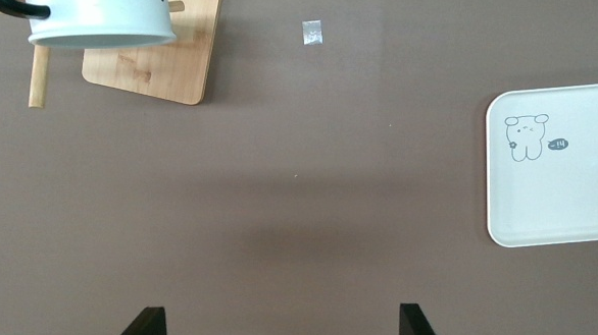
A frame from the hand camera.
Distance from the end of the fingers to the small pale scrap at <312, 34>, please. Answer in a sentence. The fingertips are 0.425 m from the small pale scrap at <312, 34>.
